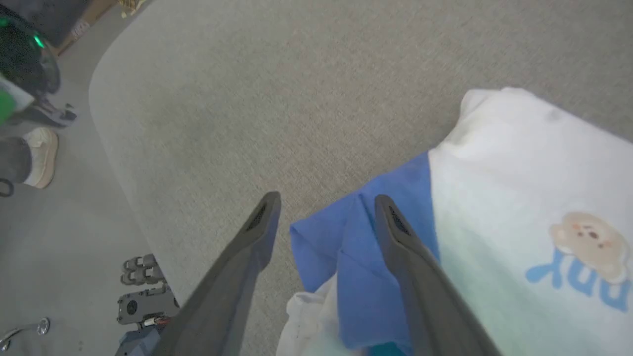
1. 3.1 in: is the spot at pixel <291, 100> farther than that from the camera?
yes
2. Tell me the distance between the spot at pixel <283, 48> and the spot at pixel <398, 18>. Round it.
Looks like 4 in.
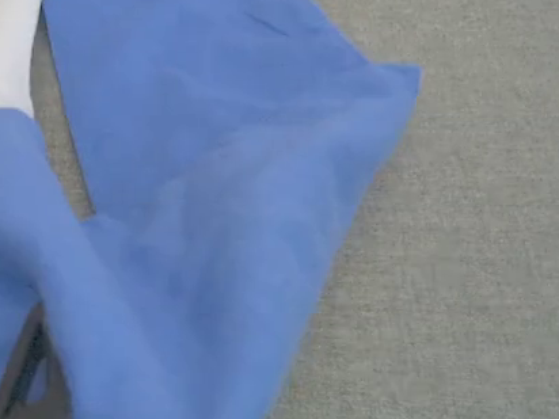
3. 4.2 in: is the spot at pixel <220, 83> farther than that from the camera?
yes
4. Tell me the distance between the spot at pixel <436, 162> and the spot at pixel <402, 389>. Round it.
Looks like 3 in.
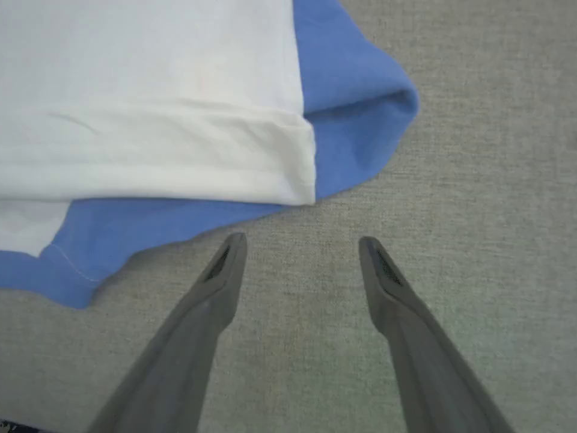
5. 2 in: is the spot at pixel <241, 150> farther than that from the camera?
yes
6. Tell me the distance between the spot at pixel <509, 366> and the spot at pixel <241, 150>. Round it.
Looks like 5 in.
